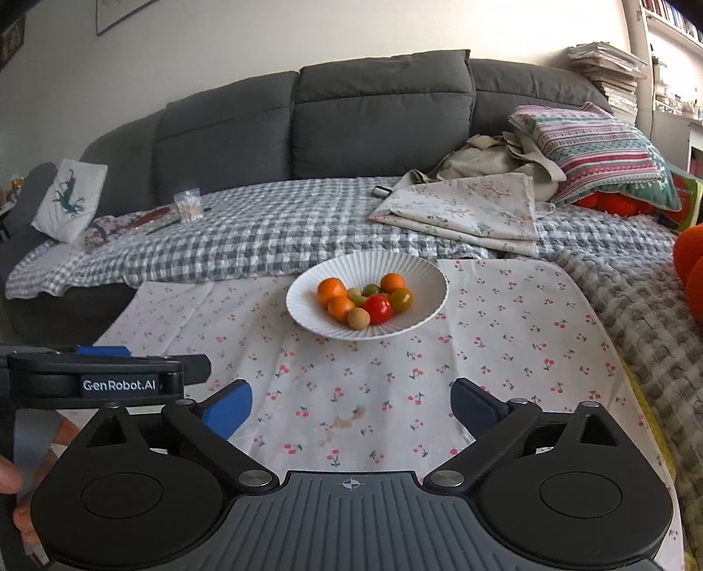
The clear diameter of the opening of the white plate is 20 centimetres.
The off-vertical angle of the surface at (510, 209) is 70°.
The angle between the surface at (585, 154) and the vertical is 54°.
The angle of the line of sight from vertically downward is 59°.
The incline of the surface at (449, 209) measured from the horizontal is 10°.
